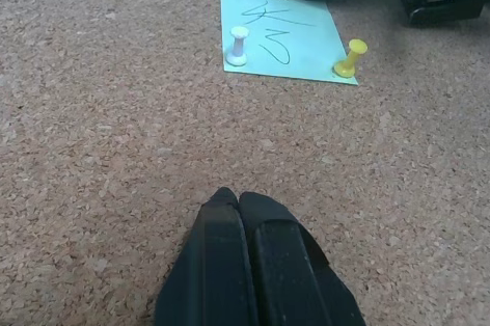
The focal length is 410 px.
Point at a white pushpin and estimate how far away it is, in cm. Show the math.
Position in the image: (237, 57)
Edges: (235, 66), (238, 26)
Size in pixels = √((238 − 235)² + (66 − 26)²) = 40 px
Physical size ≈ 1.4 cm
Distance from the camera = focal length × physical size ÷ size in pixels = 410 × 1.4 ÷ 40 = 14.3 cm
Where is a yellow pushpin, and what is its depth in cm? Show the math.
Position in the image: (345, 68)
Edges: (340, 75), (363, 41)
Size in pixels = √((363 − 340)² + (75 − 41)²) = 41 px
Physical size ≈ 1.4 cm
Distance from the camera = focal length × physical size ÷ size in pixels = 410 × 1.4 ÷ 41 = 14.0 cm
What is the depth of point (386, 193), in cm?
11.9
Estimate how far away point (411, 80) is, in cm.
15.8
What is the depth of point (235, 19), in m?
0.169
